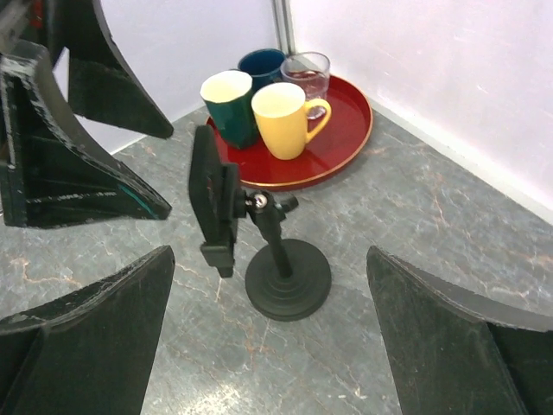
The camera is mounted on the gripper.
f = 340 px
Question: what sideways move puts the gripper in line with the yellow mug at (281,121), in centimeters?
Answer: 1.3 cm to the right

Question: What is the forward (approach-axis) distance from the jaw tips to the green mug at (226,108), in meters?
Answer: approximately 0.373 m

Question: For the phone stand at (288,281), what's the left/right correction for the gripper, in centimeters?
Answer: 1.9 cm to the right

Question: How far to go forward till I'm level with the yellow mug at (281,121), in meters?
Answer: approximately 0.333 m

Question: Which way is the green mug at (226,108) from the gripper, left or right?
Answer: left

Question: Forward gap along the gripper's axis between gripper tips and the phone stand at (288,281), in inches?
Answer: approximately 4.9 in

